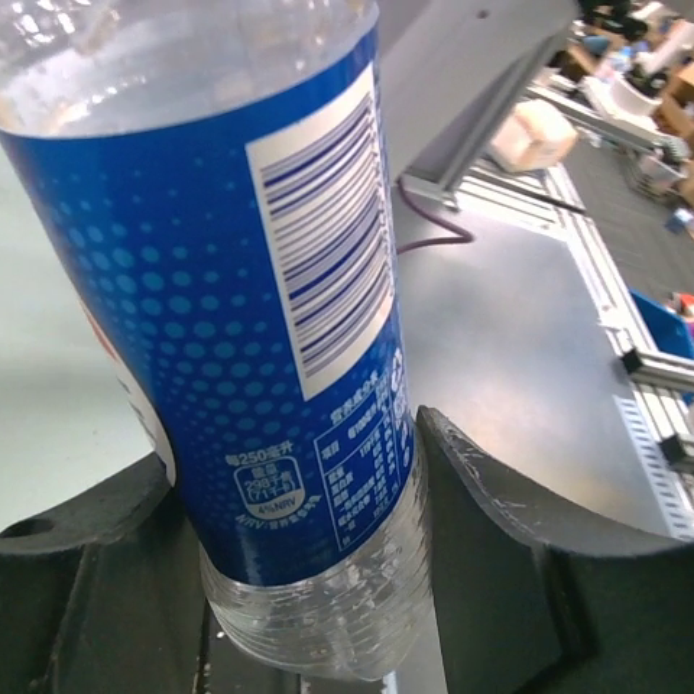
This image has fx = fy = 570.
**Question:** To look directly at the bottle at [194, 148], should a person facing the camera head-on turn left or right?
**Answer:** Right.

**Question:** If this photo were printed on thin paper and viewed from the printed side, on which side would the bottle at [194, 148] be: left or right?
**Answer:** Left.

